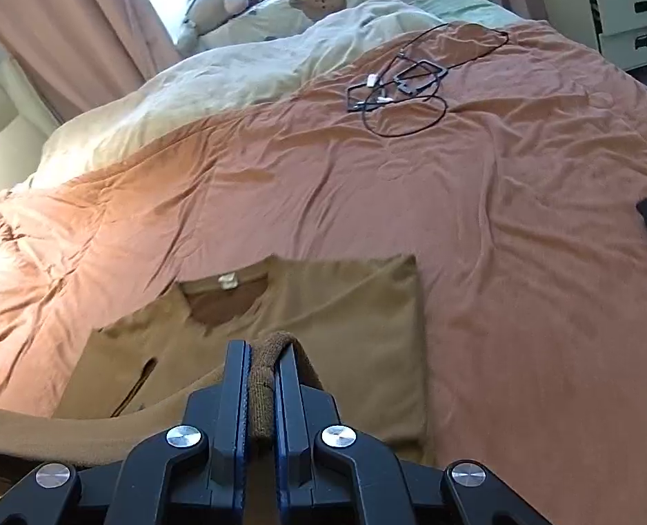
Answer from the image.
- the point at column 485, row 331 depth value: 307mm
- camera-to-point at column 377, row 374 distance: 318mm
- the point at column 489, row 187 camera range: 430mm
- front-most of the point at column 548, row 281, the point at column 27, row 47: the point at column 548, row 281
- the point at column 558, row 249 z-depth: 328mm
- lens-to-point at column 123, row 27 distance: 1276mm
